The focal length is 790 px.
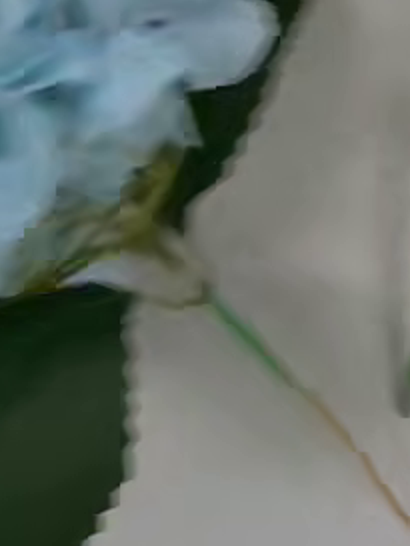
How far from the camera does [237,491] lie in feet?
1.111

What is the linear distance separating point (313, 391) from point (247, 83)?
0.399 ft

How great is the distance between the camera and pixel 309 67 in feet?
0.766

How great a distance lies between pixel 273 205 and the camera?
0.864 feet

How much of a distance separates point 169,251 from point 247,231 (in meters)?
0.029

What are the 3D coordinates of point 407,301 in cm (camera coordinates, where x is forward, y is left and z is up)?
(26.5, -6.8, -0.9)

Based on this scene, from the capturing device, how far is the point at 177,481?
13.67 inches

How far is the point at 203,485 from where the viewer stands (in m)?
0.343

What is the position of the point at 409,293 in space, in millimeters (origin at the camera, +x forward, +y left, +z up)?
(264, -68, -6)

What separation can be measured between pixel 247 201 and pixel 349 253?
38mm

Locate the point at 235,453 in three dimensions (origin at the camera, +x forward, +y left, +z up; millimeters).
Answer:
(328, -13, -70)

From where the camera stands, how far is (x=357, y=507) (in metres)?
0.321

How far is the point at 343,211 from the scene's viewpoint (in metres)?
0.256

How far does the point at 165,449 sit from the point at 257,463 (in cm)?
3.9

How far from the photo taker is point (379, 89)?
0.230 meters

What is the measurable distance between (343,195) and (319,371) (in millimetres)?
72

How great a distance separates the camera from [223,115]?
24.4 centimetres
